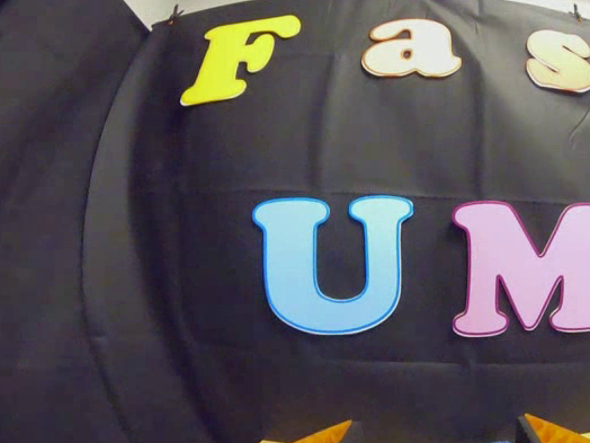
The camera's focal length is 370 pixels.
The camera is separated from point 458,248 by 682 mm.
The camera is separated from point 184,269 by 814 mm.
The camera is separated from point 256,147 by 814 mm.
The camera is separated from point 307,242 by 752 mm.
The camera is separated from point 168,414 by 745 mm.
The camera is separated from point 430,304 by 679 mm.
